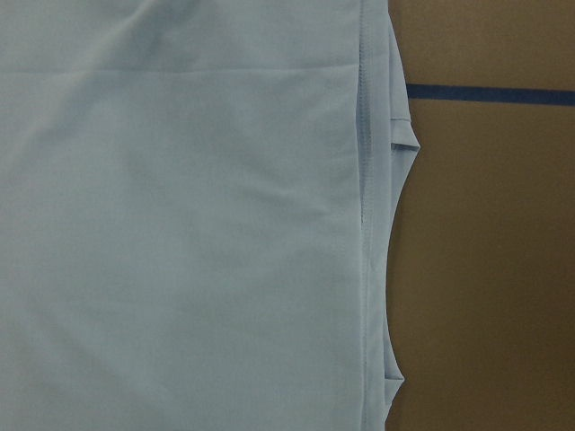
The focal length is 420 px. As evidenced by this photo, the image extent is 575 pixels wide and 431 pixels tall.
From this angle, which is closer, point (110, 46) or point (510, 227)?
point (510, 227)

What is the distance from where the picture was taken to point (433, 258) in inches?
11.20

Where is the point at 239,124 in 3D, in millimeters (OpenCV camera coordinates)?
(-35, -63, 292)

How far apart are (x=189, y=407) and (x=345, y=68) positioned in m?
0.265

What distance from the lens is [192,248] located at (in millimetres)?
298

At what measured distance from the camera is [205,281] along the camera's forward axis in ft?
0.977

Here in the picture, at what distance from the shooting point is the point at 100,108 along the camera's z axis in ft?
0.998

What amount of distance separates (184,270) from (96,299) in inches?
2.77

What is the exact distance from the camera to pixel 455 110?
11.11 inches

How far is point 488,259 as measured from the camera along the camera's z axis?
281mm

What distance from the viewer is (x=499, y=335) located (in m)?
0.281

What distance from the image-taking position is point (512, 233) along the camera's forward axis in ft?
0.916

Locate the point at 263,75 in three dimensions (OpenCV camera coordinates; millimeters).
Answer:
(-17, -97, 290)

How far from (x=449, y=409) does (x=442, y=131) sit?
19.1cm

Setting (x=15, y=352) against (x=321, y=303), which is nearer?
(x=321, y=303)

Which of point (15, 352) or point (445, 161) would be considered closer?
point (445, 161)

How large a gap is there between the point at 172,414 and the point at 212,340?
0.062 m

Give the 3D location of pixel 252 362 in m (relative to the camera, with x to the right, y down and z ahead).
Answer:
(-0.026, 0.105, 0.295)

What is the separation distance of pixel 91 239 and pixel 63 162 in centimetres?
6.0

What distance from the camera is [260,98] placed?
0.290 meters

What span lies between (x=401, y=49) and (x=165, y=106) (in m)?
0.170
